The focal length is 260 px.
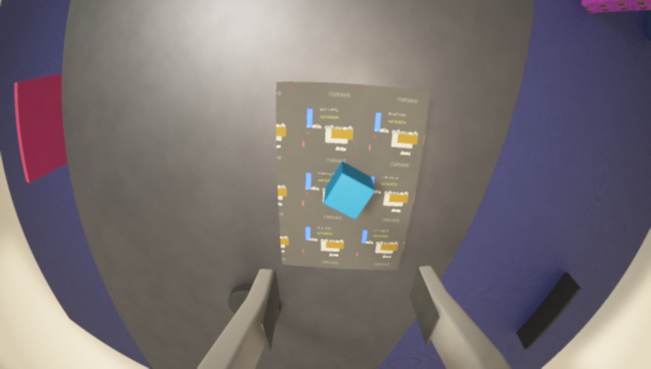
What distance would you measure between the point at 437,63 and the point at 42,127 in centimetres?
158.1

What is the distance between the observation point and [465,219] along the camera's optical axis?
311 millimetres

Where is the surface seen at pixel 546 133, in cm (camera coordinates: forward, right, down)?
(112.4, 134.5, -31.0)

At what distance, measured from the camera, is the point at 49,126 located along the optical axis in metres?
0.721

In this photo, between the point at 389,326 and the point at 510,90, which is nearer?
the point at 510,90

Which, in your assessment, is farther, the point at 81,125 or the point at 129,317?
the point at 129,317

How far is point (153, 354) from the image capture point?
56.5cm

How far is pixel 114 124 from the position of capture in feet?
0.919

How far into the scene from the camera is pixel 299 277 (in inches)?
14.28

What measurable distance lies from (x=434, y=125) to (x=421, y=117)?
1.57 inches

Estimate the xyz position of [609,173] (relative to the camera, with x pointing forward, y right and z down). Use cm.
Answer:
(116.4, 235.0, -9.2)

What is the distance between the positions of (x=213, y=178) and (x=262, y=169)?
0.069m

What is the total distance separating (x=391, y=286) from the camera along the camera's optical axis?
363 mm

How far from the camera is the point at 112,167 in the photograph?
30.8 cm

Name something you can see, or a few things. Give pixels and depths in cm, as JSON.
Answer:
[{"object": "block", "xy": [348, 191], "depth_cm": 23.3}, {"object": "book", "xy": [361, 142], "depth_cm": 25.0}]

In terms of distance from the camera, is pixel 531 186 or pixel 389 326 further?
pixel 531 186

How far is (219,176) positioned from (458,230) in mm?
326

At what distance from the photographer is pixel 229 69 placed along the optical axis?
0.826 feet
